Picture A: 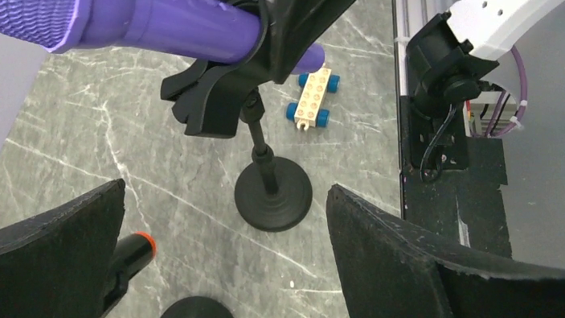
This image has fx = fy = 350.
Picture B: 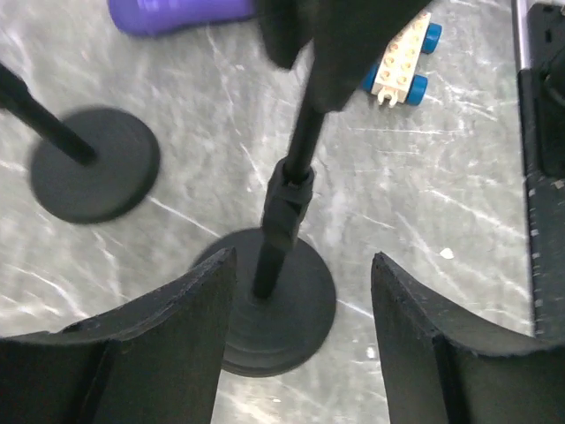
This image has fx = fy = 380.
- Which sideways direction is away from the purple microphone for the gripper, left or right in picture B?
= right
